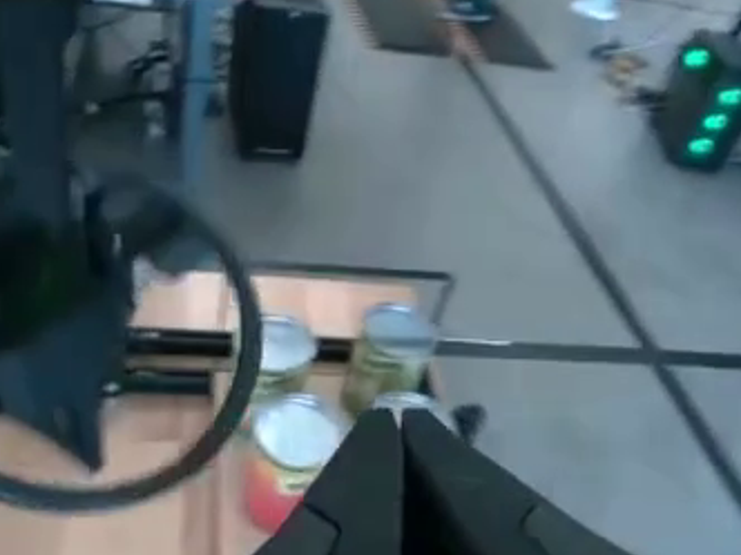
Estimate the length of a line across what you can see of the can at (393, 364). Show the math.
True size ≈ 6.8 cm
Opposite edges: (352, 349), (423, 376)
Size in the image = √((423 − 352)² + (376 − 349)²) = 76 px
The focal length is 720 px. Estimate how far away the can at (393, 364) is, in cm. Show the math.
Depth = focal length × true size / size in the image = 720 × 6.8 / 76 = 64.4 cm
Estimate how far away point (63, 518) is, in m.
0.611
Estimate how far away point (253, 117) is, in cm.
271.4
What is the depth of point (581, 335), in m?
2.360
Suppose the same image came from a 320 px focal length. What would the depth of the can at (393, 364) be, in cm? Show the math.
Depth = focal length × true size / size in the image = 320 × 6.8 / 76 = 28.6 cm
